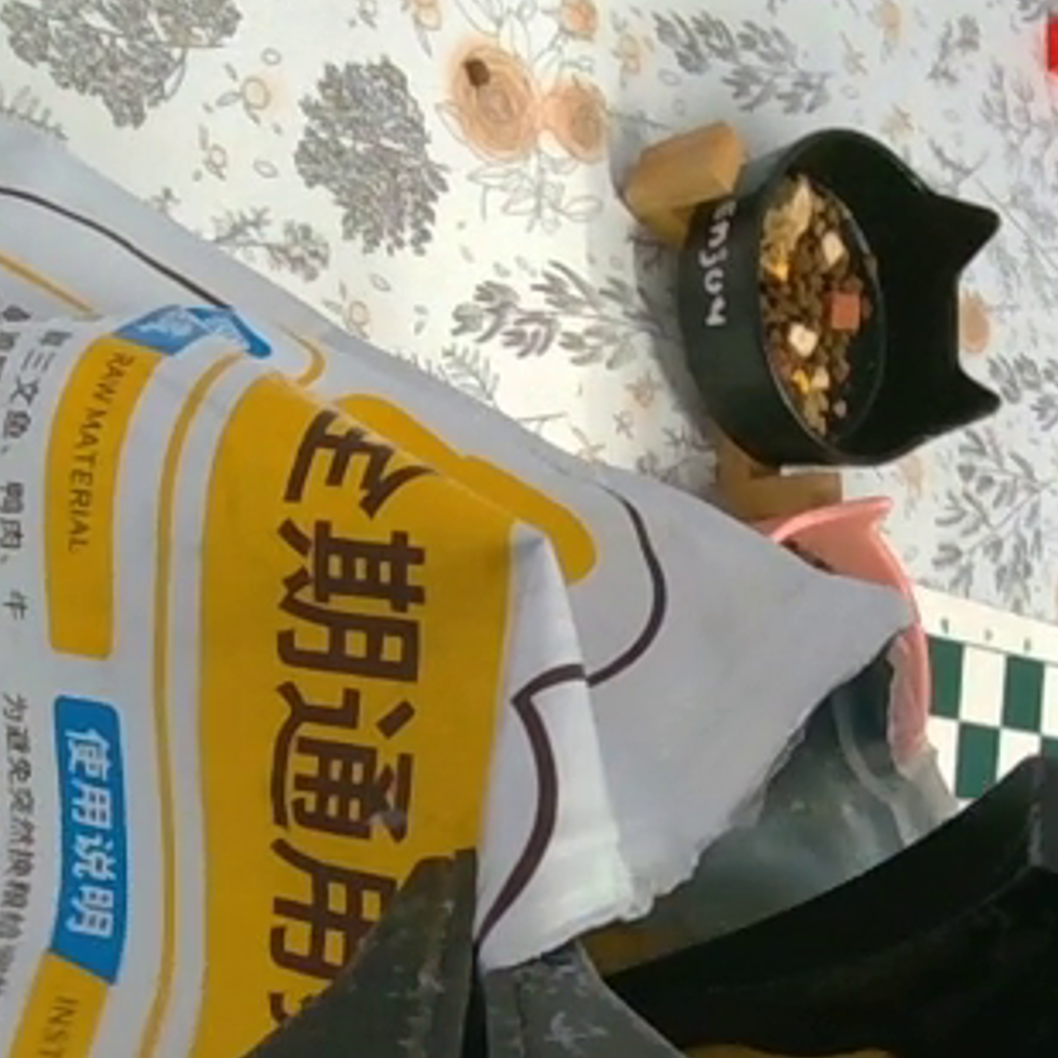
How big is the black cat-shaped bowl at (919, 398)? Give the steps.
Actual span ≈ 12.7 cm
Edges: (837, 131), (837, 463)
Span in the image = 463 - 131 = 332 px
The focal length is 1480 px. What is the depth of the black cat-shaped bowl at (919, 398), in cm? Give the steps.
Distance from the camera = focal length * actual span / span in the image = 1480 * 12.7 / 332 = 56.6 cm
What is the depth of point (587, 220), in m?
0.539
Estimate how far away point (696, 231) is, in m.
0.541
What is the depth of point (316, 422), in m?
0.163
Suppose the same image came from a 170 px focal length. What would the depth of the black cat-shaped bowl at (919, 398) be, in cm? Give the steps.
Distance from the camera = focal length * actual span / span in the image = 170 * 12.7 / 332 = 6.5 cm
